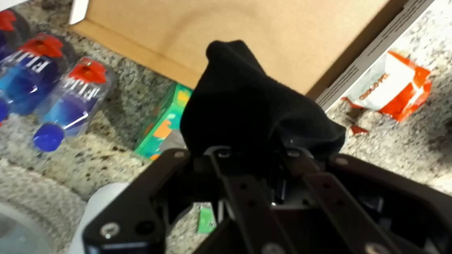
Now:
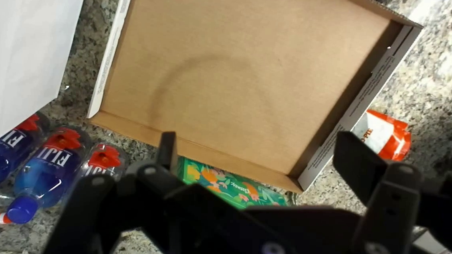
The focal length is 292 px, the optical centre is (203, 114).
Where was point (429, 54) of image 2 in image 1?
out of view
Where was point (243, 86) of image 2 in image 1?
[251, 6]
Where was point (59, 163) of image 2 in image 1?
[35, 68]
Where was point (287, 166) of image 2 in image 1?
hidden
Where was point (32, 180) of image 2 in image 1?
[5, 83]
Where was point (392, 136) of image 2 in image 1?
[410, 84]
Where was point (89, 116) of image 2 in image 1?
[71, 22]
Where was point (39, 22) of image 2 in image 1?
out of view
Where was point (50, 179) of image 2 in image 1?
[26, 85]
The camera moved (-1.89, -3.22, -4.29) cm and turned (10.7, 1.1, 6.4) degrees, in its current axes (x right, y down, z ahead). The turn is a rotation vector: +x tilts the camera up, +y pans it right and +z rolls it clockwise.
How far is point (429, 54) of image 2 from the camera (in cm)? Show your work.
Same point in image 1: out of view, so can't triangulate
Depth ≈ 46.0 cm
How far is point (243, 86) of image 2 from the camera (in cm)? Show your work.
Same point in image 1: (251, 6)
Lens distortion: small
Without the rotation = (251, 6) rotated by (-10.7, -1.1, -6.4) degrees = (234, 61)
Parallax in y = 61 - 86 = -25 px
Pixels from centre = 61 - 114 = -53 px
Depth = (focal length * move down - pixels from centre * move ahead) / parallax = (292 * (-3.22) - (-53) * (-4.29)) / (-25) = (-940.24 - 227.37) / (-25) = -1167.61 / (-25) = 46.7 cm
